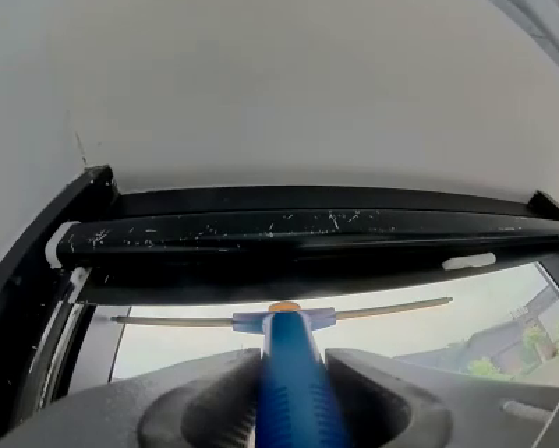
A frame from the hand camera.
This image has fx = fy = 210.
From the camera's point of view, is the spot at (307, 148) or the squeegee located at (294, 431) farther away? Answer in a sentence.
The spot at (307, 148), it's more distant.
In terms of distance from the camera, does the spot at (322, 88) exceed the spot at (407, 180)?
no
Of the two, the spot at (372, 177) and the spot at (308, 80), which is closest to the camera? Answer in a sentence.
The spot at (308, 80) is closer.
Estimate the distance from the camera to the spot at (361, 87). Answer in millimetres. Tell me briefly.
207 mm, roughly.
Less than 120 mm between the lens and the spot at (179, 177)?
no
